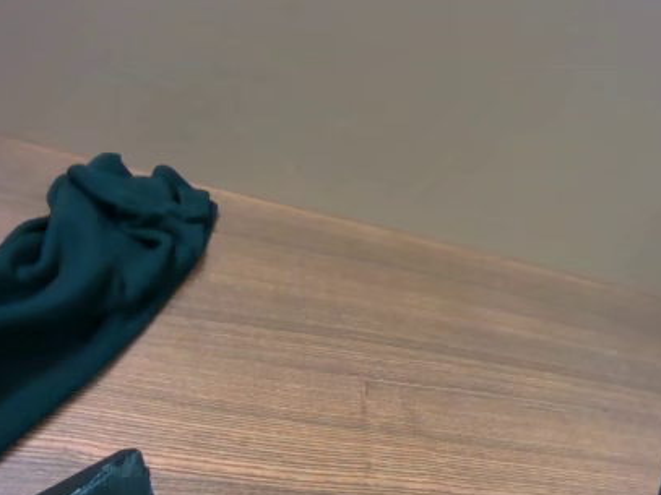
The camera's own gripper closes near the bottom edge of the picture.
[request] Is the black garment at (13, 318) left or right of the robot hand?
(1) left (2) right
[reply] (1) left
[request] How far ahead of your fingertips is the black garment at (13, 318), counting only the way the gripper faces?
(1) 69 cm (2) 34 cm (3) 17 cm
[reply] (3) 17 cm
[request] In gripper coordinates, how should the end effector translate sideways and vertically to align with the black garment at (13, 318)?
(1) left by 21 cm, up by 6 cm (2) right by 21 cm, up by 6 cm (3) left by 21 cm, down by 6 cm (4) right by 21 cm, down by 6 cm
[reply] (3) left by 21 cm, down by 6 cm
